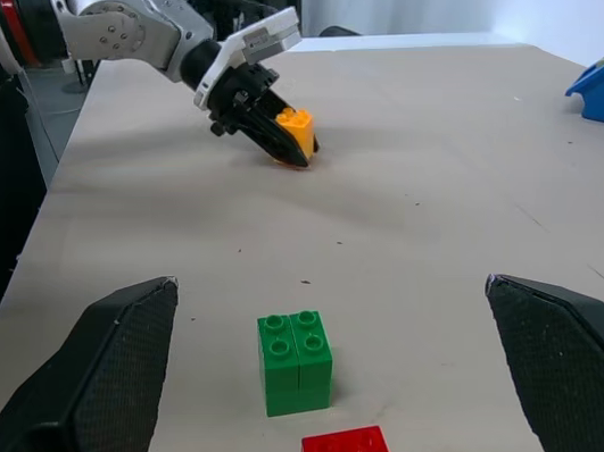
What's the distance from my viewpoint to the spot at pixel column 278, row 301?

26.8 cm

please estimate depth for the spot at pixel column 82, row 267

29.3 cm

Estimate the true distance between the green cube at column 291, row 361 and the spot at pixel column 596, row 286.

22.0 cm

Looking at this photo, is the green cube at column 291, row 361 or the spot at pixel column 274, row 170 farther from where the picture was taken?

the spot at pixel column 274, row 170

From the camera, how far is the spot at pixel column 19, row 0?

32.5 cm

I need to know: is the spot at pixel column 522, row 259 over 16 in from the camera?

nope

